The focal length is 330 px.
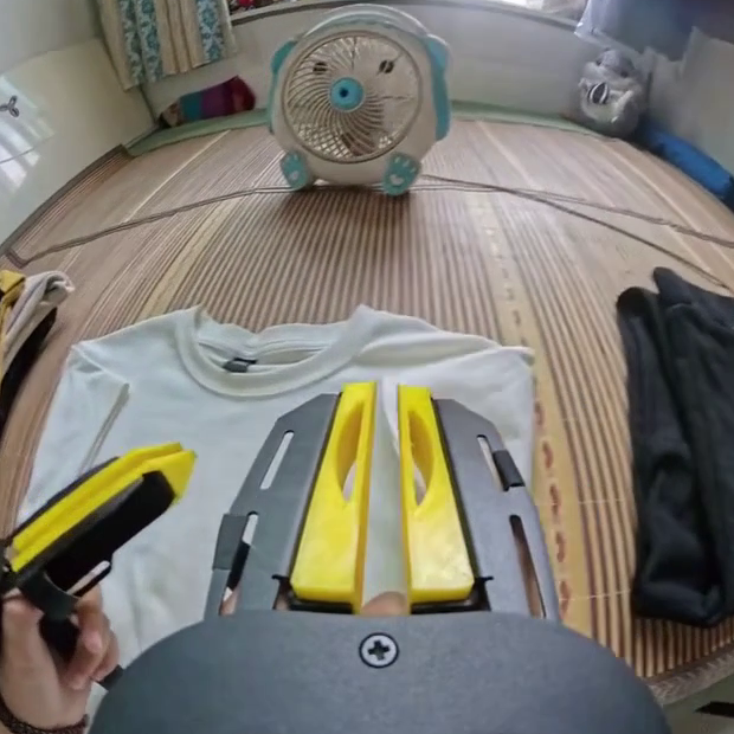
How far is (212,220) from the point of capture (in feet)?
1.663

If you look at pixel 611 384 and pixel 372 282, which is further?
pixel 372 282

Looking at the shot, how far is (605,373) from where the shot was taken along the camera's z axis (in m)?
0.270

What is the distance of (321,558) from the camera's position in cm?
6.2

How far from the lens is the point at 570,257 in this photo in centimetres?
37.9

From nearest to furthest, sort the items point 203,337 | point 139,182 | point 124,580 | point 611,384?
point 124,580
point 611,384
point 203,337
point 139,182

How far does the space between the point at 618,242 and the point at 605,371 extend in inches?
11.30

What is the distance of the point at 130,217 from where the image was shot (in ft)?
2.017

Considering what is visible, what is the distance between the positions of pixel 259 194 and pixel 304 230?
0.187 meters

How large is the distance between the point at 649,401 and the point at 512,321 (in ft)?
0.514

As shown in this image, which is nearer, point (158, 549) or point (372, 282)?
point (158, 549)

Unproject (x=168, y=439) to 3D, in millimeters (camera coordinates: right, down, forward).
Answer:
(-183, 63, 270)

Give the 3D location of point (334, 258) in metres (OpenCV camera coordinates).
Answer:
(-0.042, -0.136, 0.405)

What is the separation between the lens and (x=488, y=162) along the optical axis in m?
0.607

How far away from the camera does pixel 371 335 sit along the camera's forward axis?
0.307m

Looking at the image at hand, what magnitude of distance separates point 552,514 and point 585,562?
0.046 m

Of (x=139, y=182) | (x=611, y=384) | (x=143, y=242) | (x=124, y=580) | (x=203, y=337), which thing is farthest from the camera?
(x=139, y=182)

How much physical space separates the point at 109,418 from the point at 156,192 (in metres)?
0.686

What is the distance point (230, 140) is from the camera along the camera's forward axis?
893 millimetres

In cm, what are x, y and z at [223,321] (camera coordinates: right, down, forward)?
(-16.0, -5.2, 35.2)

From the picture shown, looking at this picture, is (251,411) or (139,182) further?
(139,182)

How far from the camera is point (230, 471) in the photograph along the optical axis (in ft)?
0.821

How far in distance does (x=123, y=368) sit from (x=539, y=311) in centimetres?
45.7
